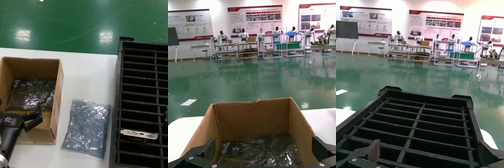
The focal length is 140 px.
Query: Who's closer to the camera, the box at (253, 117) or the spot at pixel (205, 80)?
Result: The box at (253, 117).
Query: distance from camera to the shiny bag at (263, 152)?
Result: 1.3 ft.
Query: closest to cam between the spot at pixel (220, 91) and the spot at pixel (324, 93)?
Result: The spot at pixel (324, 93).
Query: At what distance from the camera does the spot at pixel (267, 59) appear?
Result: 20.0 ft.
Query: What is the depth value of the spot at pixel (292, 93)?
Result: 8.7 ft.
